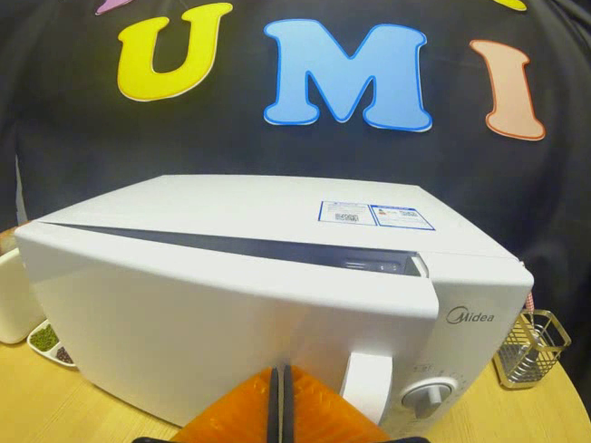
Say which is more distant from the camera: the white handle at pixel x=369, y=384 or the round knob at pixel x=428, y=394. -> The round knob
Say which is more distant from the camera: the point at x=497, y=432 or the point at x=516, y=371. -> The point at x=516, y=371
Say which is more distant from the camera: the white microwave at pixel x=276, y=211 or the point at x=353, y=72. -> The point at x=353, y=72
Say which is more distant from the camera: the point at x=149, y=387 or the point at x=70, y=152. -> The point at x=70, y=152
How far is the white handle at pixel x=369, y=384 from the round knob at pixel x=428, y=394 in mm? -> 84 mm
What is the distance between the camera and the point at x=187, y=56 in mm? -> 561 mm
